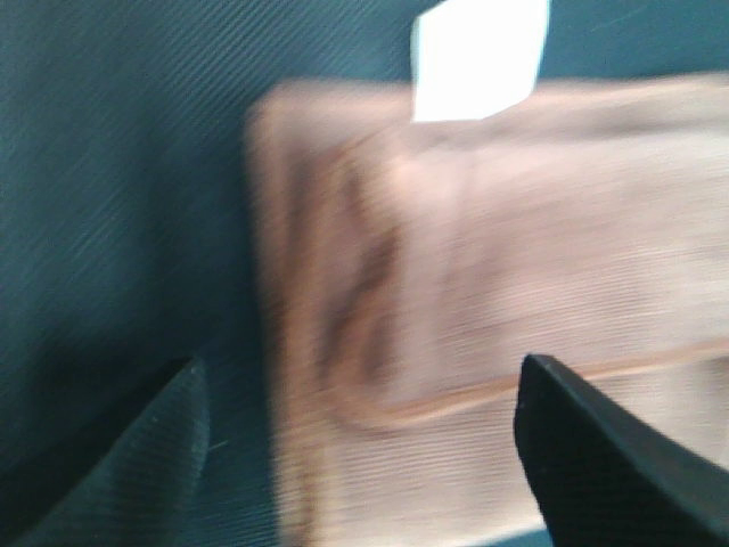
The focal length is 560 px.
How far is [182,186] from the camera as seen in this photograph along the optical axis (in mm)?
128

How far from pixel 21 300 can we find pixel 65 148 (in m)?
0.033

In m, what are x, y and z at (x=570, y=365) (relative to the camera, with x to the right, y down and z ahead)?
(0.061, 0.034, 0.166)

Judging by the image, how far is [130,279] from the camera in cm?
12.4

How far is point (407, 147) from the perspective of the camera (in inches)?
5.85

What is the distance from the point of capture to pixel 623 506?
0.258 ft

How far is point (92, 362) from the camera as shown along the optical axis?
0.121 meters

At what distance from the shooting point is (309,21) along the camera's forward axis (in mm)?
139

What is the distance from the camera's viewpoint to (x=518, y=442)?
0.393ft

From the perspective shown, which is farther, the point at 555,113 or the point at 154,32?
the point at 555,113

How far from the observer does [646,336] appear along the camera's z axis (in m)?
0.176

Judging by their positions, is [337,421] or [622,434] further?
[337,421]

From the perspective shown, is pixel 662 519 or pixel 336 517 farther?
pixel 336 517

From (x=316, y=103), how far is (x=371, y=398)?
0.076 meters

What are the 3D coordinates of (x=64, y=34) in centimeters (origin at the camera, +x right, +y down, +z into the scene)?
(-6.4, -4.6, 12.3)

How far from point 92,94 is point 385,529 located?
0.127 m

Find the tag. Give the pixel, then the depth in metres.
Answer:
(477, 57), 0.154 metres

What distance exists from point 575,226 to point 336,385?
86 mm
